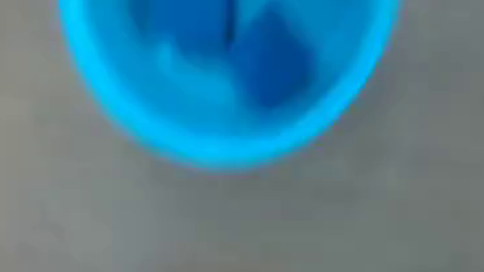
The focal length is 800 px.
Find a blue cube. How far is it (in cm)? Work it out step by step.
Location: (269, 57)
Endpoints: (239, 83), (299, 38)
Apparent size = sqrt((299 - 239)^2 + (83 - 38)^2) = 75 px
Actual size ≈ 2.8 cm
Depth = focal length * actual size / apparent size = 800 * 2.8 / 75 = 29.9 cm
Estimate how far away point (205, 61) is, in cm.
31.3
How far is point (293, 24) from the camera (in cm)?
30.1
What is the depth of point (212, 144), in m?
0.25
